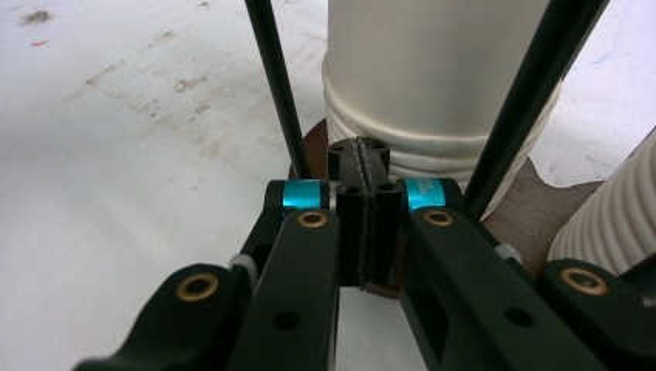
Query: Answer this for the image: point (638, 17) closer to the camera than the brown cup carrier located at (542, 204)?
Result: No.
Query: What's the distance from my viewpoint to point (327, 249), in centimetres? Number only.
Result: 6.4
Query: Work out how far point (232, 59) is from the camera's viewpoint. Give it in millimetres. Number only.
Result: 235
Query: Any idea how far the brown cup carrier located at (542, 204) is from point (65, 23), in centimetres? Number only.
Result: 38.7
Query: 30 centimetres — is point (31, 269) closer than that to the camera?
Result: Yes.
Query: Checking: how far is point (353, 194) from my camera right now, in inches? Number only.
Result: 3.2
